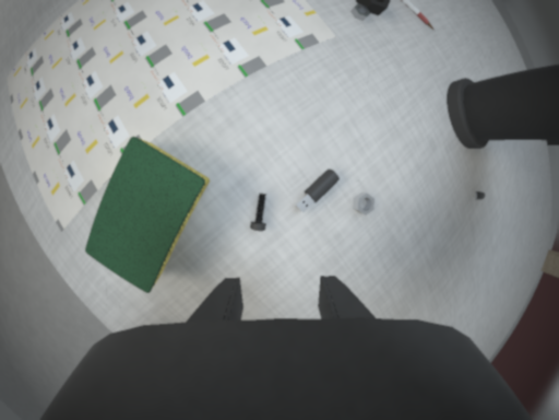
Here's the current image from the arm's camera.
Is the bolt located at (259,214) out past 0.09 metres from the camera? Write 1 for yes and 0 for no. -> 1
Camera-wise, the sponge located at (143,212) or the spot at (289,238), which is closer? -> sponge located at (143,212)
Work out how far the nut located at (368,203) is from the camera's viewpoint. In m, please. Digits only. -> 0.181
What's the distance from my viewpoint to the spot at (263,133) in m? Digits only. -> 0.158
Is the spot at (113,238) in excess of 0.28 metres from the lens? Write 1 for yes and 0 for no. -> 0
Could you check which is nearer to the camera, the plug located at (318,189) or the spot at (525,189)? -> plug located at (318,189)
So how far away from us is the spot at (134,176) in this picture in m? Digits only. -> 0.113
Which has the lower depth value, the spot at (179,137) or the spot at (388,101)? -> spot at (179,137)
